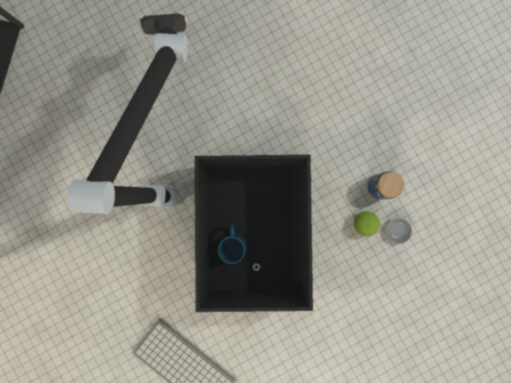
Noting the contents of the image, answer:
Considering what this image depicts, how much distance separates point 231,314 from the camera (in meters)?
1.251

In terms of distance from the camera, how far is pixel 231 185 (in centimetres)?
126.0

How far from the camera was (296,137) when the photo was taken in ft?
4.154

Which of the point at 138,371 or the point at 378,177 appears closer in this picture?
the point at 378,177

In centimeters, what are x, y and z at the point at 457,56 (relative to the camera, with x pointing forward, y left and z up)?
(127.0, -63.3, 42.3)

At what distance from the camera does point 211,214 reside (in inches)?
49.52

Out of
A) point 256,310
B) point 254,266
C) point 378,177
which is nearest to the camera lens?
point 256,310

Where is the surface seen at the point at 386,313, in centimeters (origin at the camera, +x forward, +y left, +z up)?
(124.7, -40.1, -37.6)

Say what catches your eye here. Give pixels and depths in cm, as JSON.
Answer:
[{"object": "mug", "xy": [231, 247], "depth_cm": 125.0}, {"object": "keyboard", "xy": [177, 357], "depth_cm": 123.1}]

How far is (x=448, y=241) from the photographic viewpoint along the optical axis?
4.107 feet

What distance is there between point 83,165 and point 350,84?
0.874 meters

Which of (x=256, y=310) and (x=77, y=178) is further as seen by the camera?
(x=77, y=178)

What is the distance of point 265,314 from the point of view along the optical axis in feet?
4.100

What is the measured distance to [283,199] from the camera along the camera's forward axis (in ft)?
4.125

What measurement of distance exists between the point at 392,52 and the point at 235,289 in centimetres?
88.5

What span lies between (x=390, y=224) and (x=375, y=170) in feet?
0.569

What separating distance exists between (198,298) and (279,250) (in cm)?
32.3

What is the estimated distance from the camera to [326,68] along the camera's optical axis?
1272 millimetres
